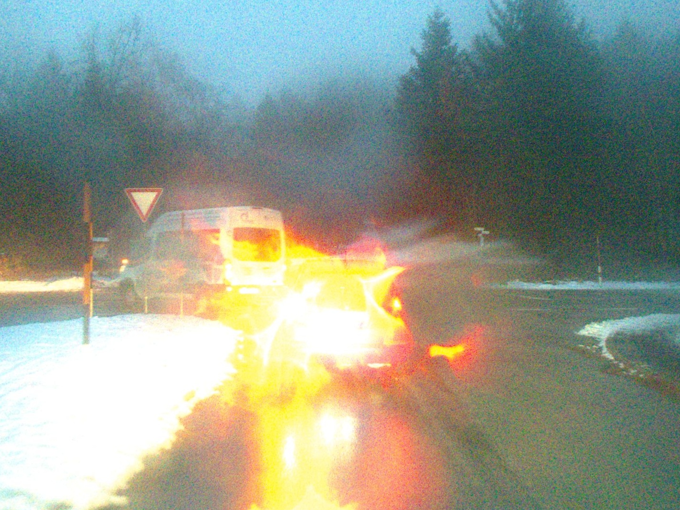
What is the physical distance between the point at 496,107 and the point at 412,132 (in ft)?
23.1

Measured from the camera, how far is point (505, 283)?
37525mm

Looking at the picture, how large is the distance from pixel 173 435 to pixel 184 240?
11.6 meters

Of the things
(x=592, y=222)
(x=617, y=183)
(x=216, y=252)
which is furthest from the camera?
(x=617, y=183)

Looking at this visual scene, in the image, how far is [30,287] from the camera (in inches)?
1397

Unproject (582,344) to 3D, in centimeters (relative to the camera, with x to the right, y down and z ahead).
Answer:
(449, 157, 1412)

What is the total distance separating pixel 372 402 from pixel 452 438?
7.88 feet

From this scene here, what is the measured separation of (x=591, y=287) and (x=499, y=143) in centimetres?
1638

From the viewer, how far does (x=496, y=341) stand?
14.3m

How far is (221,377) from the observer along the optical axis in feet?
31.3

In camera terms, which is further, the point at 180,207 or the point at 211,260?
the point at 211,260

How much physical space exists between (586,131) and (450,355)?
45285 millimetres

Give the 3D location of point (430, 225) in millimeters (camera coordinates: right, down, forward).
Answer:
(6311, -1948, 53603)

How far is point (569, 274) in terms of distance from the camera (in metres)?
42.0

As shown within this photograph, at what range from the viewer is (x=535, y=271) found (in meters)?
41.7

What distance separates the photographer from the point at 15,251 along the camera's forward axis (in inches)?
1618

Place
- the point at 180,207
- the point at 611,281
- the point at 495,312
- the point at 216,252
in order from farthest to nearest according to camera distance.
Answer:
the point at 611,281 → the point at 495,312 → the point at 216,252 → the point at 180,207

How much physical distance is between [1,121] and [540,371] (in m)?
34.4

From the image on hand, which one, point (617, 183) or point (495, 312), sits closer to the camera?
point (495, 312)

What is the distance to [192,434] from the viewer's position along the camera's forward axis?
6.77 meters

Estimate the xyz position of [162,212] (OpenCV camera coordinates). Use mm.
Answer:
(-4011, -911, 17548)

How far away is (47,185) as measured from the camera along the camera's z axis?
3780cm

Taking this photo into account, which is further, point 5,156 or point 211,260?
point 5,156
